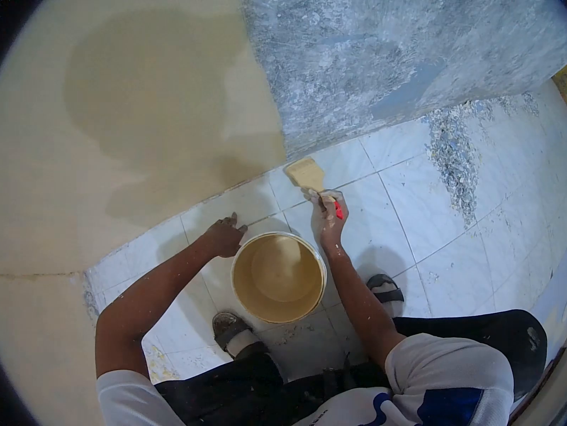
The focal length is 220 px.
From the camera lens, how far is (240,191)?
24.62 inches

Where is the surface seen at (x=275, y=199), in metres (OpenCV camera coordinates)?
(-0.022, -0.039, 0.612)

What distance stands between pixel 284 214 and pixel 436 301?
0.550 m

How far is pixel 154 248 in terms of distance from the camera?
0.632 m

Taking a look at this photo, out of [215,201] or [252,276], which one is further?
[215,201]

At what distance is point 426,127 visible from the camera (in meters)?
0.586

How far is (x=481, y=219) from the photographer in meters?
0.524

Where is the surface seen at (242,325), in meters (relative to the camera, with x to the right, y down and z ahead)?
(-0.123, 0.319, 0.559)

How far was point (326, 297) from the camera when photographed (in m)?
0.559

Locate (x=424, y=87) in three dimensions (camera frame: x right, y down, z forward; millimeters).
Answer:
(348, -321, 396)

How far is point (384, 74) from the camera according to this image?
1.053ft

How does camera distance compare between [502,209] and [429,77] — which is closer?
[429,77]

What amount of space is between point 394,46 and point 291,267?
534mm

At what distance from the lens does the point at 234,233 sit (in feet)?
1.645

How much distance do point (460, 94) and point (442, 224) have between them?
1.525 feet

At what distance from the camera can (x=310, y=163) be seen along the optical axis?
1.837ft

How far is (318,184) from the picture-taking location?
539mm

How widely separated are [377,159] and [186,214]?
0.598 meters

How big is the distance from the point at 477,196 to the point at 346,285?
586mm

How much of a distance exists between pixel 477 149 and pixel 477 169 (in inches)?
3.36
